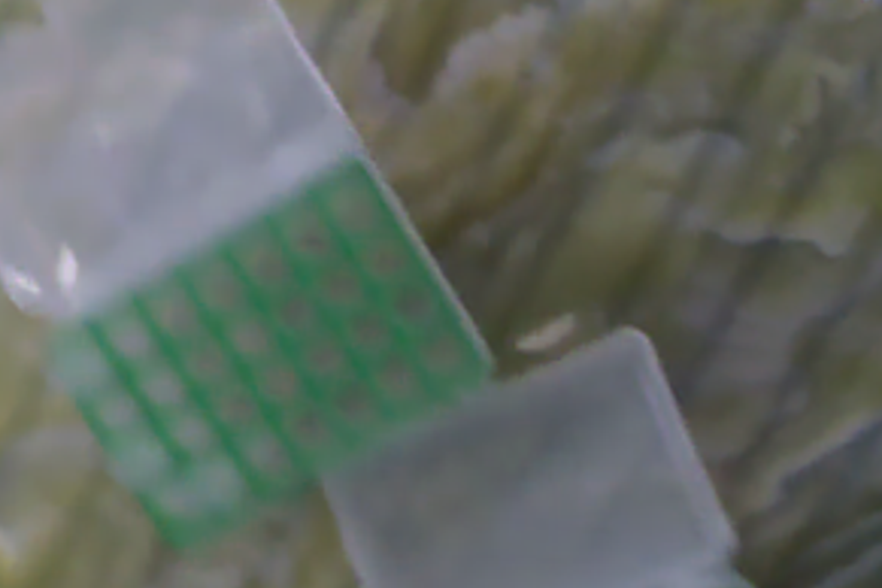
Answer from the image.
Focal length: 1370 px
The grid at x=295, y=344 width (centimetres)? No need to be exact. Return JSON.
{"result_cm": 8}
how long the grid at x=295, y=344 is (centimetres)? No need to be exact. Return JSON.
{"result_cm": 12}
How far into the scene is the grid at x=295, y=344, counting from the camera (centimetres)? No need to be exact. Return JSON.
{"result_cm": 44}
